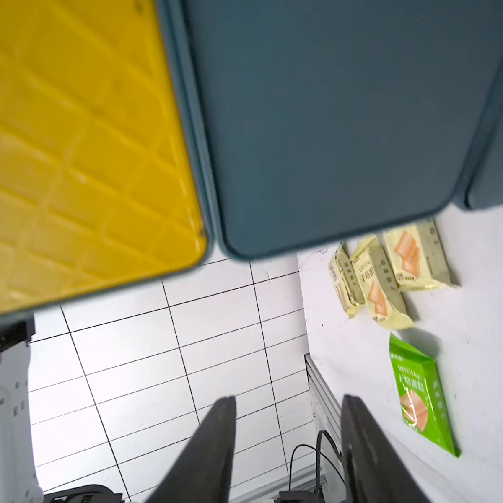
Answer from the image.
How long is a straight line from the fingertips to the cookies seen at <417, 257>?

Around 14.9 cm to the cookies seen at <417, 257>.

